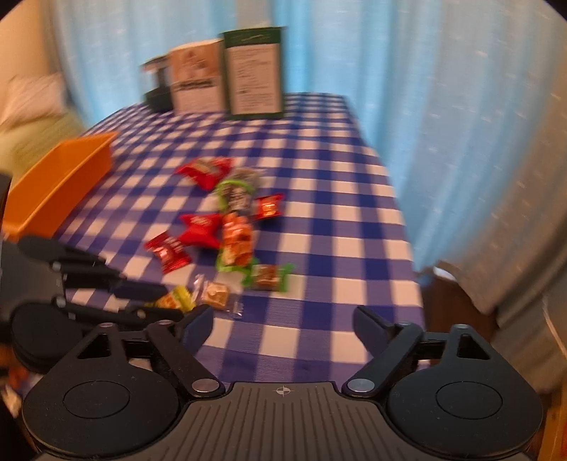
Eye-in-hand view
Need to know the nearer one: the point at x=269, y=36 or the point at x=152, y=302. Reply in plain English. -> Should be the point at x=152, y=302.
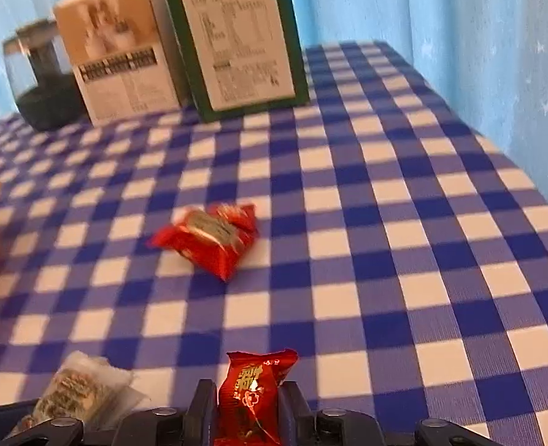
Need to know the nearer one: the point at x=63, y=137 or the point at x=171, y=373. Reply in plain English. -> Should be the point at x=171, y=373.
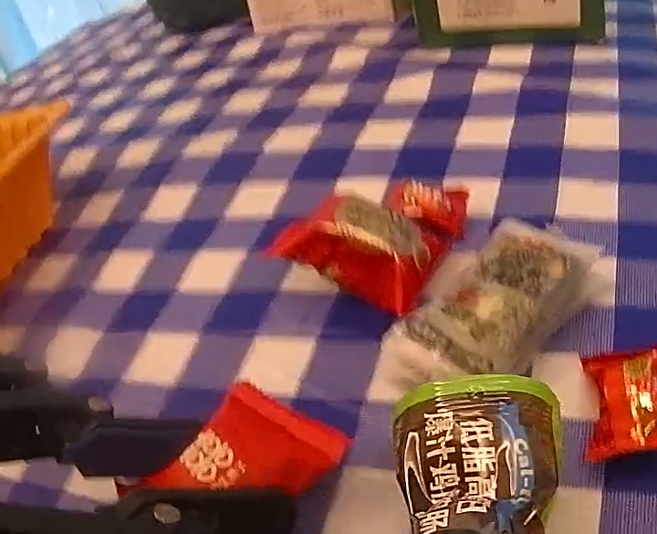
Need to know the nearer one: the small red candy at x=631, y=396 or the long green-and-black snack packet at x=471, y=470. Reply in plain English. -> Should be the long green-and-black snack packet.
